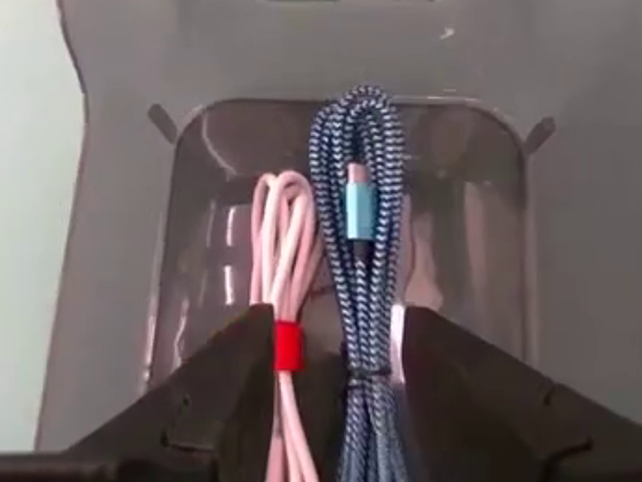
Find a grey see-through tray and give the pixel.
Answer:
(153, 71)

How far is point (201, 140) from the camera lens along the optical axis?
0.707ft

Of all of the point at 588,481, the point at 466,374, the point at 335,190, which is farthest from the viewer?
the point at 335,190

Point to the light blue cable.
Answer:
[360, 201]

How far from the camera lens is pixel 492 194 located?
21.1 centimetres

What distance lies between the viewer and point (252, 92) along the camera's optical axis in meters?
0.217

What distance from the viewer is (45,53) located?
0.765ft

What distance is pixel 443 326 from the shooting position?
9.8 centimetres

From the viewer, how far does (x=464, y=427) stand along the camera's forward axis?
8.0 cm

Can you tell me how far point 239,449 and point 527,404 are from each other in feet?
0.110

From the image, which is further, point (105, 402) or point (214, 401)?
point (105, 402)

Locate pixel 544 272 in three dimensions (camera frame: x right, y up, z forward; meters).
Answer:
(0.074, -0.010, 0.205)

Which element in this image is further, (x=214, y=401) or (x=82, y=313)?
(x=82, y=313)

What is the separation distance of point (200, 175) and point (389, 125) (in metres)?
0.075

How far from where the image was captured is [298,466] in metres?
0.169

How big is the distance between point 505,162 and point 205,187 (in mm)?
105

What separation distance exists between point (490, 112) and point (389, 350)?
9.9 cm

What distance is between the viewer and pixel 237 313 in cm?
20.1

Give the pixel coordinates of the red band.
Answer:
(287,347)

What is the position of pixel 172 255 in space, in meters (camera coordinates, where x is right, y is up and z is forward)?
(-0.052, -0.005, 0.207)
